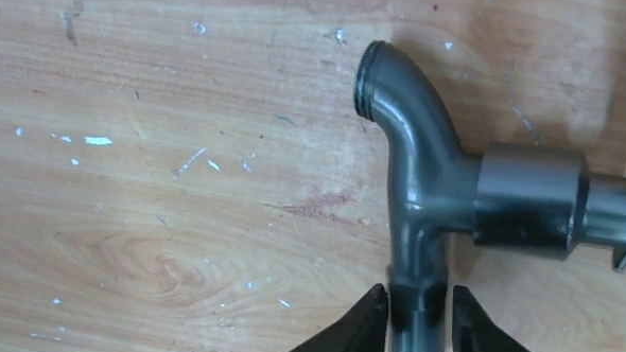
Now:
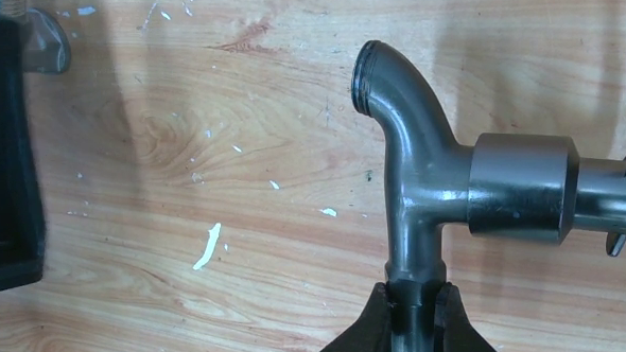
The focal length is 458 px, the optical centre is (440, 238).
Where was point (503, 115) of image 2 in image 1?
[594, 312]
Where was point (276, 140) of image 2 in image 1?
[335, 301]
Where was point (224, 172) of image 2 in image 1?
[263, 321]
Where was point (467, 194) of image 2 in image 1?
moved
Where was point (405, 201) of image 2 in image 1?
moved
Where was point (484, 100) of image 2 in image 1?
[578, 298]
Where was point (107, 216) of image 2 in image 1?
[92, 344]
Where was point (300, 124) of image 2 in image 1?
hidden
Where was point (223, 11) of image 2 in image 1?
[293, 174]
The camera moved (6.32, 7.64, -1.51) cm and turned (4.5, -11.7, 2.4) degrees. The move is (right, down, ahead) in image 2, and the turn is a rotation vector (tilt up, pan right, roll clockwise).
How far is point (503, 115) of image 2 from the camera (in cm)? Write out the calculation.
Same point in image 1: (594, 312)
Lens distortion: small
With the camera's turn undone = (594, 312) rotated by (-4.5, 11.7, -2.4) degrees = (715, 349)
Shift in y = 349 - 115 = 234 px
Pixels from centre = 349 - 238 = 111 px
Depth = (focal length × move down - pixels from centre × move ahead) / shift = (458 × 7.64 - 111 × (-1.51)) / 234 = (3499.12 - (-167.61)) / 234 = 3666.73 / 234 = 15.7 cm
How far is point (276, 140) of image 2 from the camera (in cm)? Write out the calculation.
Same point in image 1: (335, 301)
Lens distortion: small
With the camera's turn undone = (335, 301) rotated by (-4.5, 11.7, -2.4) degrees = (433, 339)
Shift in y = 339 - 140 = 199 px
Pixels from centre = 339 - 238 = 101 px
Depth = (focal length × move down - pixels from centre × move ahead) / shift = (458 × 7.64 - 101 × (-1.51)) / 199 = (3499.12 - (-152.51)) / 199 = 3651.63 / 199 = 18.3 cm
